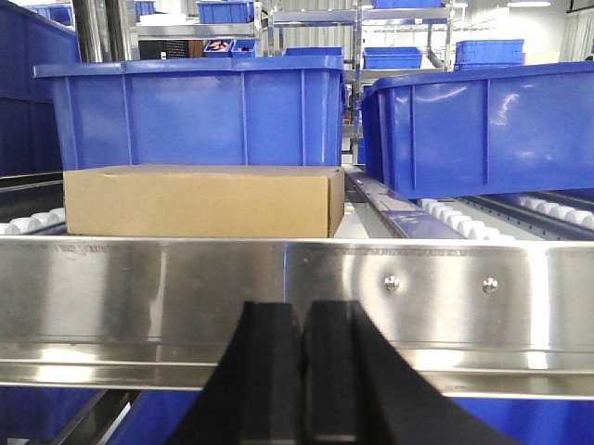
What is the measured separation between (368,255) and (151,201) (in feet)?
0.666

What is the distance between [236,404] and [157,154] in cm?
51.5

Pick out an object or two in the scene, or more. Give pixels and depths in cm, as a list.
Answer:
- blue bin (195, 111): 54.2 cm
- cardboard box (202, 200): 38.0 cm

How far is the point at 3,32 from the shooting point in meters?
0.773

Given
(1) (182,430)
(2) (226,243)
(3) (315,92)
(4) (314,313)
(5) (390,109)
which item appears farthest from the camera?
(5) (390,109)

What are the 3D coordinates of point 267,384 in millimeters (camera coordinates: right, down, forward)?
(-5, 31, 81)

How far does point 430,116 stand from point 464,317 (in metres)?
0.414

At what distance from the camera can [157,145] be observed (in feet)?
1.816

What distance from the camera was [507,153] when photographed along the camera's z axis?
645 millimetres

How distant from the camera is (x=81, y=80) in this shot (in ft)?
1.773

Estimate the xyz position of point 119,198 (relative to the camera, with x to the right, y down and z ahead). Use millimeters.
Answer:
(-152, -7, 394)

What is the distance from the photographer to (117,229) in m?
0.401

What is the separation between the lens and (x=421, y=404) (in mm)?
73

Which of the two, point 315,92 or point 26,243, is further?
point 315,92

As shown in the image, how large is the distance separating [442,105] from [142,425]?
0.681 metres

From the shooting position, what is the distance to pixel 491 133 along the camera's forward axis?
639mm

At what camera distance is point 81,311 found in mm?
294

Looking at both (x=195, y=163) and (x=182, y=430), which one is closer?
(x=182, y=430)
